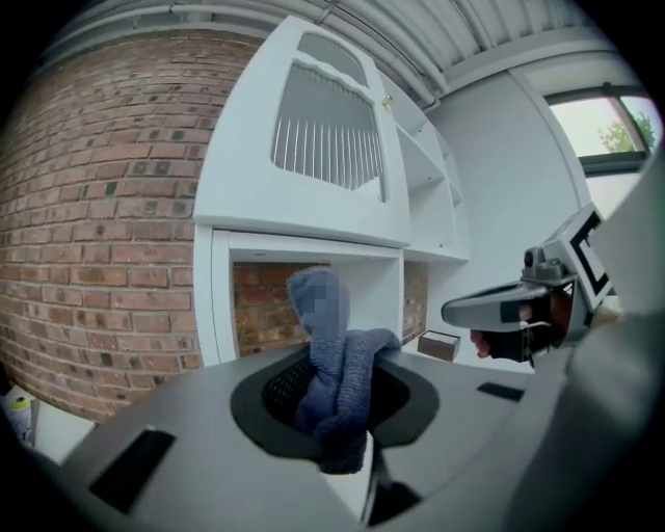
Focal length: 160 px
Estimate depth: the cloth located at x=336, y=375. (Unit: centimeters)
approximately 8.0 centimeters
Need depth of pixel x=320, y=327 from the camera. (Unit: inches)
approximately 3.6 inches
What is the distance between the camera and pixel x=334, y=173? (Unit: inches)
approximately 7.0 inches
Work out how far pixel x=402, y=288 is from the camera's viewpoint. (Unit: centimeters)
approximately 26.9 centimeters
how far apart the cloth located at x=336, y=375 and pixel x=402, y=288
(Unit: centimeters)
approximately 22.8 centimeters
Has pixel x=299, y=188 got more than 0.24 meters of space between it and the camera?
no
